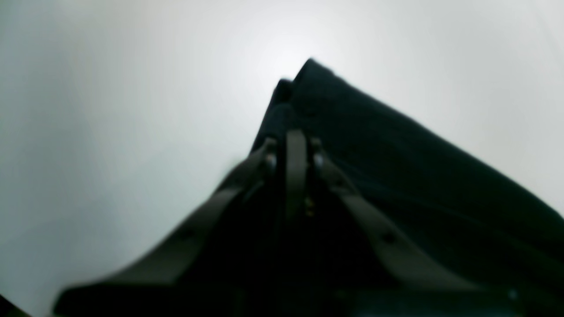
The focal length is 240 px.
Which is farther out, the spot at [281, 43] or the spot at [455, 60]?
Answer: the spot at [455, 60]
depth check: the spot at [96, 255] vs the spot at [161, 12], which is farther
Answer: the spot at [161, 12]
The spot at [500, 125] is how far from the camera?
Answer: 0.201 m
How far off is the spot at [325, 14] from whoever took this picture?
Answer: 0.178 m
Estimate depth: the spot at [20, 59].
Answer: 0.136 m
